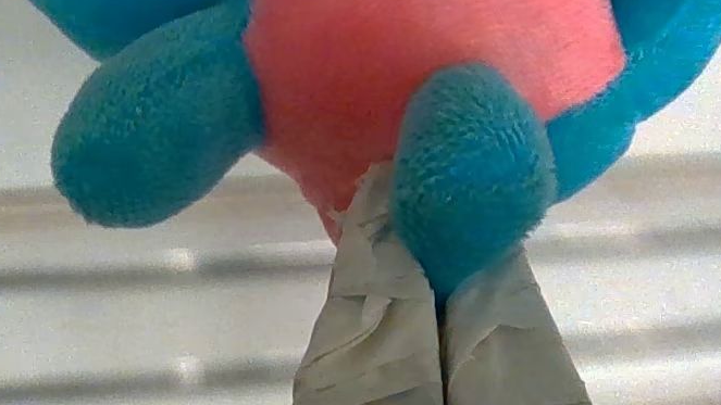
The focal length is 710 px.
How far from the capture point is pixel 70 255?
24.8 centimetres

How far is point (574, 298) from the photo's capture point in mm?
275

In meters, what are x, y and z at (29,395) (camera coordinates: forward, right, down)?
(0.248, -0.118, 0.069)

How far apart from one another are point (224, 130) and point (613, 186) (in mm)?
188

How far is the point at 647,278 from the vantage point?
28.0 centimetres

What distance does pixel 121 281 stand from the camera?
250mm

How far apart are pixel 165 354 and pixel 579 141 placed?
0.173 meters

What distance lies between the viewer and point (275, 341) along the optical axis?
25.8cm

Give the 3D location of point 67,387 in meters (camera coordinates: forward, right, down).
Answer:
(0.250, -0.105, 0.066)

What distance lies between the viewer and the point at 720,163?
282mm

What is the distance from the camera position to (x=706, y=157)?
28.1cm

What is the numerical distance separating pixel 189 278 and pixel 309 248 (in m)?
0.045

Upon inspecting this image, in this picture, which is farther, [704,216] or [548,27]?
[704,216]

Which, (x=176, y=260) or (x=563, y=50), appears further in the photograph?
(x=176, y=260)

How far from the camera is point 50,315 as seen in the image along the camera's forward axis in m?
0.248

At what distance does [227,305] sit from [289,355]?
29 millimetres

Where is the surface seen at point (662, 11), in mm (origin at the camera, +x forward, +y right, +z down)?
(141, 60, -38)

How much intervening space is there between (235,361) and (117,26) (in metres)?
0.141

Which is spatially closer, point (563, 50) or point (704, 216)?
point (563, 50)

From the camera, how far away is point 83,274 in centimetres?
24.9

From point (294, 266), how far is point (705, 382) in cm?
17.1
